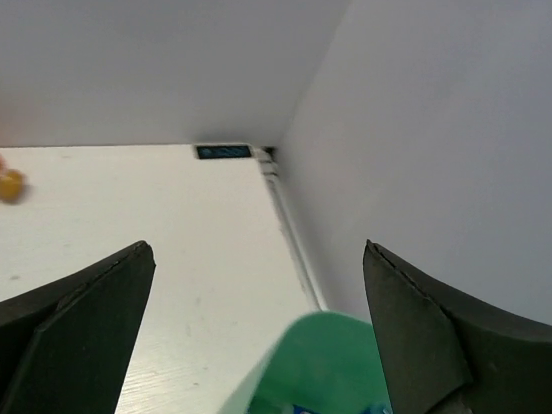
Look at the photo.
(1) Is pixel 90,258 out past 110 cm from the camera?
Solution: Nope
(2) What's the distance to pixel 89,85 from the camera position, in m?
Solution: 0.539 m
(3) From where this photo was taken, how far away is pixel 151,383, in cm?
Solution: 47.6 cm
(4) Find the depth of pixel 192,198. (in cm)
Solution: 64.5 cm
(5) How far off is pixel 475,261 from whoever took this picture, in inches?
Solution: 16.0 in
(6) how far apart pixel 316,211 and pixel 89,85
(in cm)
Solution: 39.7 cm
